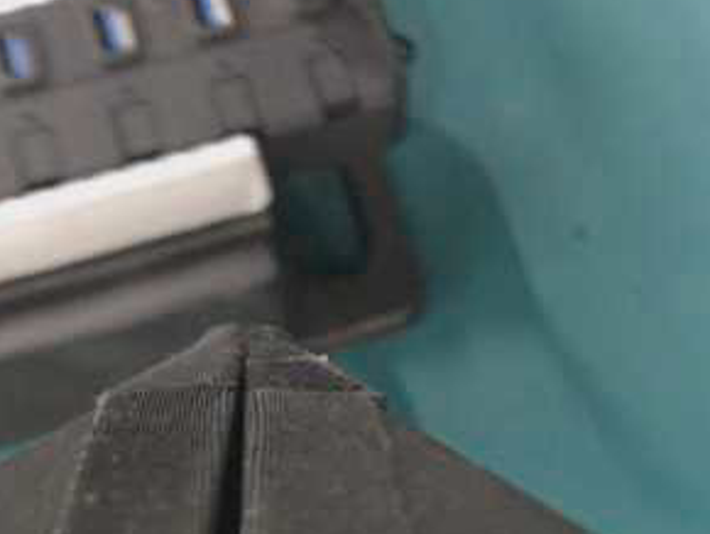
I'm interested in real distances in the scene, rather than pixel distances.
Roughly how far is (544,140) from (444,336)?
57 mm

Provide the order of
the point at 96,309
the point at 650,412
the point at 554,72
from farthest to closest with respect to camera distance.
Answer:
1. the point at 554,72
2. the point at 650,412
3. the point at 96,309

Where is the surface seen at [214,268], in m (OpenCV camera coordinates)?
(-0.028, 0.000, 0.317)

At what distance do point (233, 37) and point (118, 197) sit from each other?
0.043 metres

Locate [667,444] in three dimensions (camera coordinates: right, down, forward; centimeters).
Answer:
(6.8, 3.9, 34.9)

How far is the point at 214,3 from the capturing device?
33.6 centimetres

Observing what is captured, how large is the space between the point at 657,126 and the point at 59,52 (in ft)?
0.473

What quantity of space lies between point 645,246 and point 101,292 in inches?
5.12

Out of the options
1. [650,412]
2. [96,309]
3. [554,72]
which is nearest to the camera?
[96,309]

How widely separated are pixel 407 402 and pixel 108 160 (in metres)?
0.087

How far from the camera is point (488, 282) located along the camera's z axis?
0.367m

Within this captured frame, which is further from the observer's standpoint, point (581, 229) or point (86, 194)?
point (581, 229)

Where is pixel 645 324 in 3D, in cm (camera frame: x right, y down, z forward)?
(6.5, 1.3, 36.2)

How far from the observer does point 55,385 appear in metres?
0.327

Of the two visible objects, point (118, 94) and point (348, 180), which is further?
point (348, 180)

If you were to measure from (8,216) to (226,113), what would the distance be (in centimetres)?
4.9

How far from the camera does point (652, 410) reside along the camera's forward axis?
1.157 feet

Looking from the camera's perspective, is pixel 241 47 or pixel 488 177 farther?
pixel 488 177

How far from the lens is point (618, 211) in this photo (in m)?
0.375

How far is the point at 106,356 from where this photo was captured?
32.1cm

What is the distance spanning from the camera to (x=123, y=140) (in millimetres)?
321

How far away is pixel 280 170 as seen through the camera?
336 millimetres

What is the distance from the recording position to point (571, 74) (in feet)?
1.284
